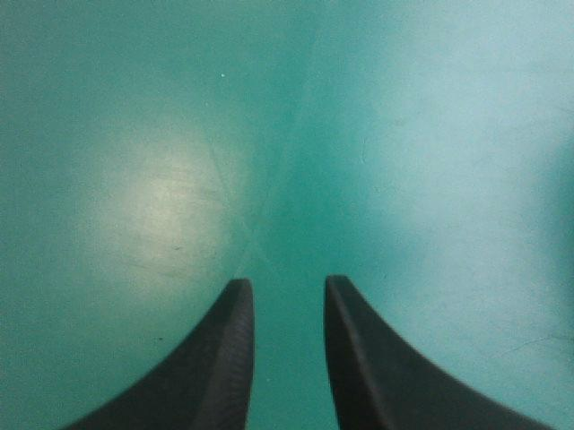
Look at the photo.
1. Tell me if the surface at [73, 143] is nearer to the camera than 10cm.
Nope
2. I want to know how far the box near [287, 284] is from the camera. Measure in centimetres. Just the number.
22
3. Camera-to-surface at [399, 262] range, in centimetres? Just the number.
21
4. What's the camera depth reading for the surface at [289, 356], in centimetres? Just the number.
22
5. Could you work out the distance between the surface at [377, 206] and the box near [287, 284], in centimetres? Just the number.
6
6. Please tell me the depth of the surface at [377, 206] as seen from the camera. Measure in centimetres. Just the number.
21
